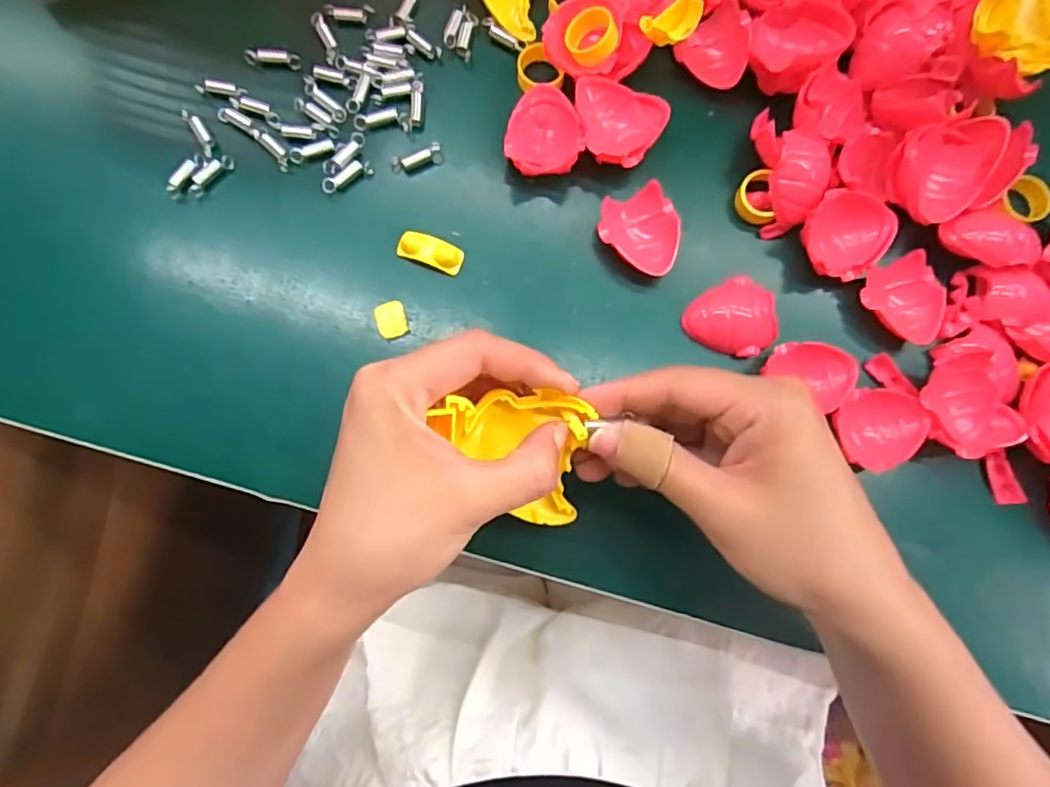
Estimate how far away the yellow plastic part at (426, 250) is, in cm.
30.3
